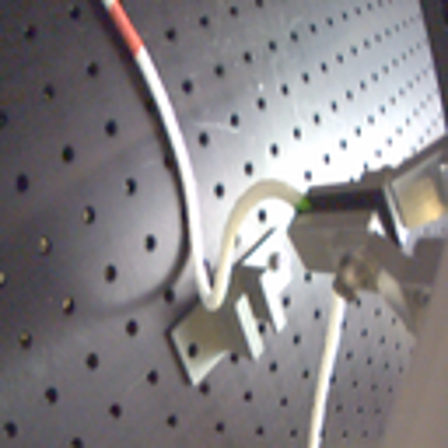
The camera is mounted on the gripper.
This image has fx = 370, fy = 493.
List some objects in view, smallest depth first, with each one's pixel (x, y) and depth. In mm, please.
- white cable: [145, 64]; 177 mm
- metal bracket: [201, 337]; 203 mm

